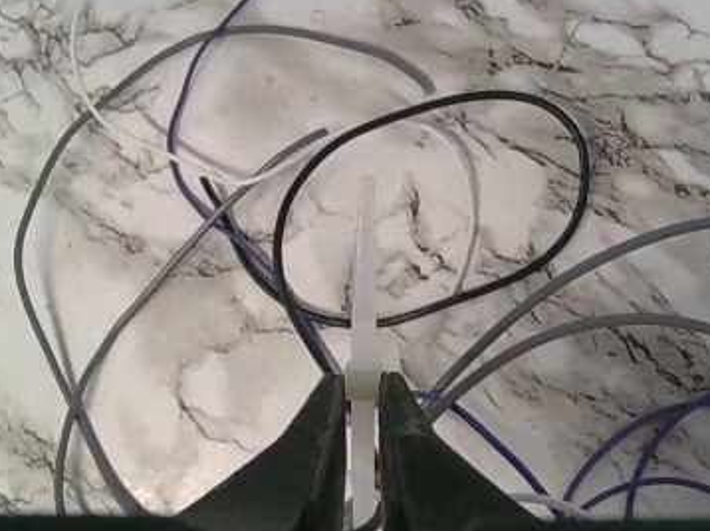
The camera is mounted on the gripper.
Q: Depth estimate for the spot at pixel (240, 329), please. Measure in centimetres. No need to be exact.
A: approximately 25 centimeters
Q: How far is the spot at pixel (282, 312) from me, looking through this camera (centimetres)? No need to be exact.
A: approximately 24 centimeters
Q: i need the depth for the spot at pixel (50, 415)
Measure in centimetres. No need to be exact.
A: approximately 26 centimeters
